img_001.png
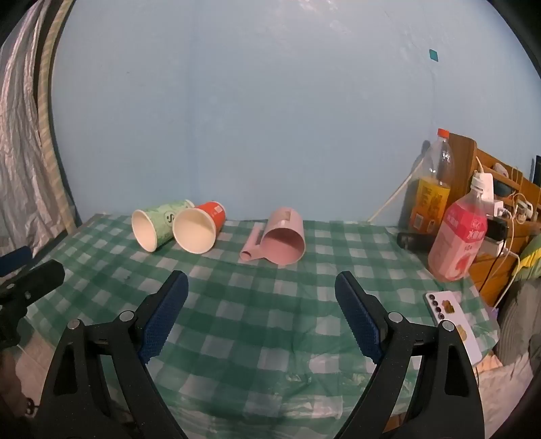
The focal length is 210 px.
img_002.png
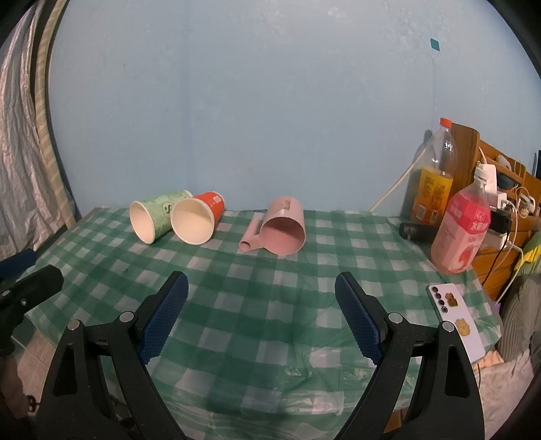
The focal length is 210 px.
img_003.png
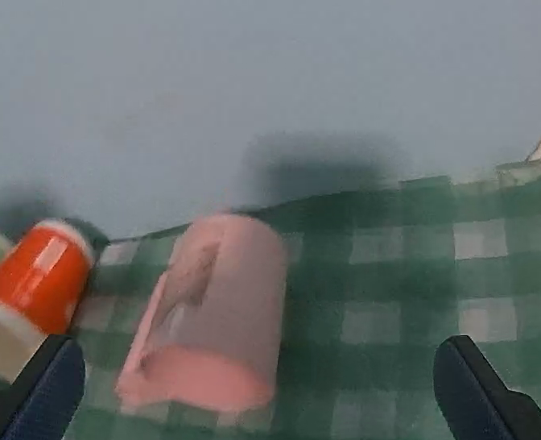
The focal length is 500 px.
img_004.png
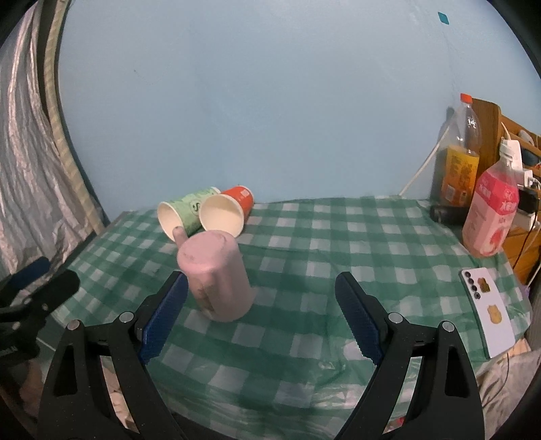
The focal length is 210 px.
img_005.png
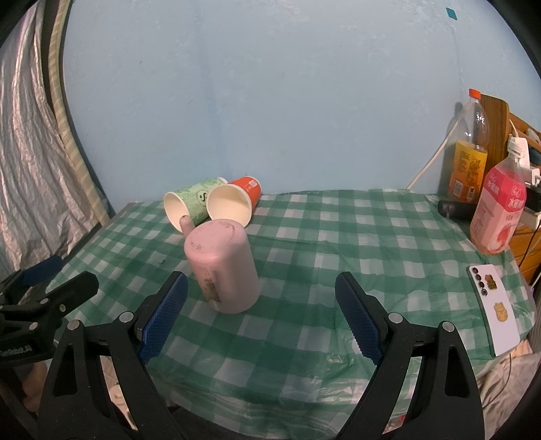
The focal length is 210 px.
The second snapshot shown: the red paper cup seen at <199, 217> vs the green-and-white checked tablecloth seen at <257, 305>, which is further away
red paper cup

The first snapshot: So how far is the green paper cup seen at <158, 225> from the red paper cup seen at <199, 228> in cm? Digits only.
9.0

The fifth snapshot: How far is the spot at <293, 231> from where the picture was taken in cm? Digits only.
35.6

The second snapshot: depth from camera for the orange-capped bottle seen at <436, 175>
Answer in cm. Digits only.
32.2

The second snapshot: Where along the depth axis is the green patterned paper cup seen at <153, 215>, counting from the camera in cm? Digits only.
33.8

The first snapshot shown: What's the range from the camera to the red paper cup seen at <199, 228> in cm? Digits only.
41.6

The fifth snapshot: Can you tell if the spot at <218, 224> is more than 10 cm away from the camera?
yes

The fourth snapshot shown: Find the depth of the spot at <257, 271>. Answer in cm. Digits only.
30.5

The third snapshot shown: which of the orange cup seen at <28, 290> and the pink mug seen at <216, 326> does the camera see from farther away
orange cup

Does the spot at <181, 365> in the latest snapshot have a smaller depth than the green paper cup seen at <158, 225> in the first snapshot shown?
yes

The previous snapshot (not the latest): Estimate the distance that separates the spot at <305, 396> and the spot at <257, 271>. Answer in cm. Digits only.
19.2

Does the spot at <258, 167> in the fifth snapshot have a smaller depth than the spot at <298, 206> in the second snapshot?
no

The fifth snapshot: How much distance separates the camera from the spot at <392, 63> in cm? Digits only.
25.9

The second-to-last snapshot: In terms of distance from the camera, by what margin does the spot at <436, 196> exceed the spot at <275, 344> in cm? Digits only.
18.2

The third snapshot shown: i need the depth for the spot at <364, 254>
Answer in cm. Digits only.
32.4

